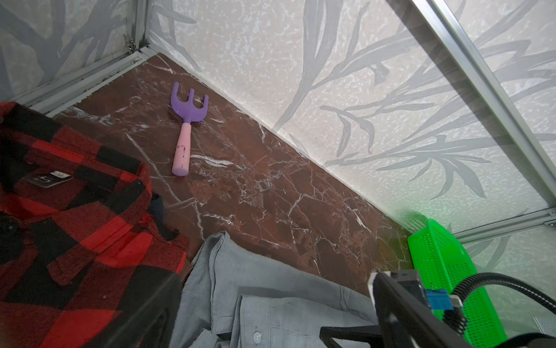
Prompt: How far ahead along the tool axis is the red-and-black plaid shirt at (69,228) from the TCP? (Unit: cm)
Response: 7.8 cm

Prompt: Quick one: lateral offset from the jaws to the red-and-black plaid shirt at (69,228)? (Unit: cm)
Response: 18.7 cm left

